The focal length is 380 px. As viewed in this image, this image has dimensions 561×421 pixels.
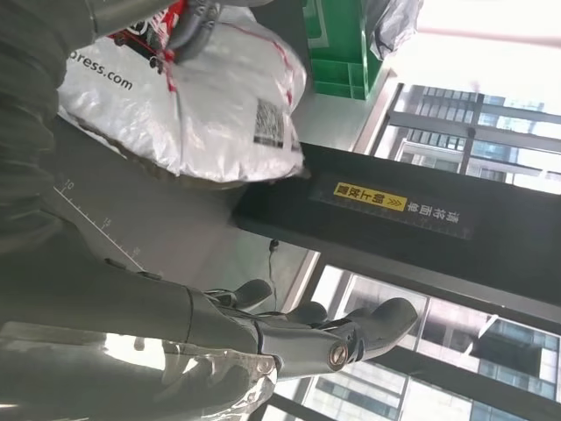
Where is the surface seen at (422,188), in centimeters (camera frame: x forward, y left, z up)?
(45.1, -17.5, 2.7)

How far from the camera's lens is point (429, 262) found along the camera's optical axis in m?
0.40

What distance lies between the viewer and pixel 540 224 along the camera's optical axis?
0.39 metres

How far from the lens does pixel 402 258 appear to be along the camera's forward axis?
41.2 centimetres

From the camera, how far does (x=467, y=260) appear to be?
39.2 centimetres

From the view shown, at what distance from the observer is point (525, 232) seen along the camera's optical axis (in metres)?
0.39

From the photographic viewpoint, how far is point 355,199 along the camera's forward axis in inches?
18.24

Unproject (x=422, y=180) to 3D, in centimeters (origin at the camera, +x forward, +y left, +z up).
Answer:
(45.7, -17.7, 3.8)

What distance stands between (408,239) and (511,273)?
111 mm

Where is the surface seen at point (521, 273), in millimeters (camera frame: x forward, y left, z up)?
(371, -252, -66)

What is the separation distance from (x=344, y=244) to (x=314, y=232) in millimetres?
40

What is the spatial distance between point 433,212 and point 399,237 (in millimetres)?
52

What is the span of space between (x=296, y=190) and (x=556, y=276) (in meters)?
0.30

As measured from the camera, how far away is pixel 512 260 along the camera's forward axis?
0.38m

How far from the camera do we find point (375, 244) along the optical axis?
1.402ft

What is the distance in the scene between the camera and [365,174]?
479 millimetres

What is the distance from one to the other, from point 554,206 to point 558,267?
76 mm
